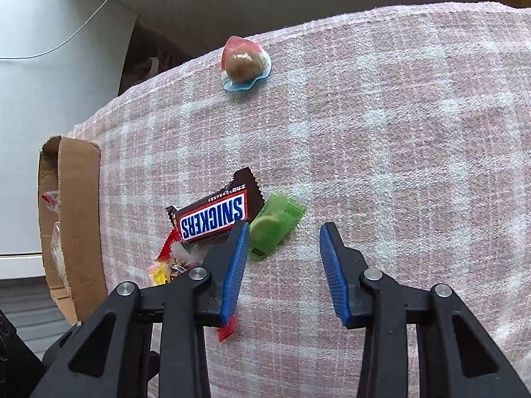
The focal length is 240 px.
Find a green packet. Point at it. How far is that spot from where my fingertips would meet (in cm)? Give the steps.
Where the fingertips would meet: pixel (283, 234), depth ≈ 12.9 cm
Green packet: pixel (280, 213), depth ≈ 14.1 cm
Ahead = object depth - fingertip depth = 14.1 - 12.9 = 1.2 cm
Right of the fingertips ≈ -0.1 cm
Down from the fingertips ≈ -0.9 cm
Total distance = √(ahead² + right² + down²) = √(1.2² + (-0.1)² + (-0.9)²) = 1.5 cm
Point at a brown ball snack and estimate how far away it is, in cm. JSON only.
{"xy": [243, 65], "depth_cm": 15.5}
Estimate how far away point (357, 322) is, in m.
0.06
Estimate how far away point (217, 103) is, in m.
0.18
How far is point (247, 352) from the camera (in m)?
0.15
